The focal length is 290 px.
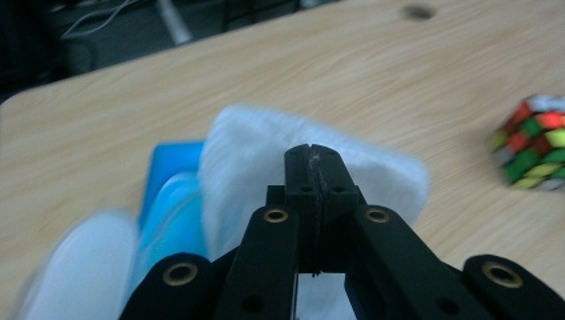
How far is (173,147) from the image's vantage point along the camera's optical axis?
0.19 metres

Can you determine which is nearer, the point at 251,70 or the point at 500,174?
the point at 500,174

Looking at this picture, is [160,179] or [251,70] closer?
[160,179]

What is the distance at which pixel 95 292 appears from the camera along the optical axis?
0.15 metres

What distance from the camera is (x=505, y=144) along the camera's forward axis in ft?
0.85

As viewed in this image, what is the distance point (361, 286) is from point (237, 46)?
368 mm

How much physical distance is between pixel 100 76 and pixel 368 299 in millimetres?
390

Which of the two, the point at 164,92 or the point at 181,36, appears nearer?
the point at 164,92

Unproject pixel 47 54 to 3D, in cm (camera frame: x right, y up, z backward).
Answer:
(-93.4, 42.3, -113.9)

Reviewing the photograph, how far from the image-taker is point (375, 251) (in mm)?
61

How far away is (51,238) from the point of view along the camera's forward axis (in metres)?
0.23

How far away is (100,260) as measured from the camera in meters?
0.16

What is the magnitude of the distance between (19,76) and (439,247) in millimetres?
1439

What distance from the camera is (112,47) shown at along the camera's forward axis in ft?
4.58

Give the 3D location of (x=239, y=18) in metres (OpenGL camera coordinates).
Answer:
(-0.196, 0.642, -1.298)

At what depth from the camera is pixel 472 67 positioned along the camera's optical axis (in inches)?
13.87

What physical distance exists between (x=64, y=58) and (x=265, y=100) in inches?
53.20

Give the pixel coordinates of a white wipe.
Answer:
[253, 154]

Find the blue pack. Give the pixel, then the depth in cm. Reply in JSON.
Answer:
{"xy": [169, 200], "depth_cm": 16.4}
